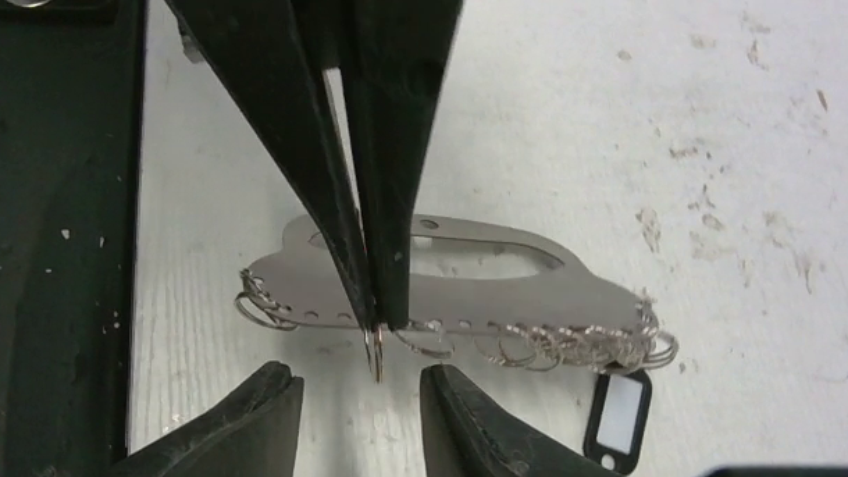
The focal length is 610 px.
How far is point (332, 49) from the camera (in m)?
0.12
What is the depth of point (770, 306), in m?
0.27
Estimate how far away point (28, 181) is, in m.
0.25
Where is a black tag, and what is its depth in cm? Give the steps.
Location: (620, 412)
Edges: (590, 414), (645, 425)
Apparent span = √((645 − 590)² + (425 − 414)²) = 56 px
Actual span ≈ 2.3 cm
Distance from the camera = focal length × actual span ÷ apparent span = 610 × 2.3 ÷ 56 = 25.1 cm
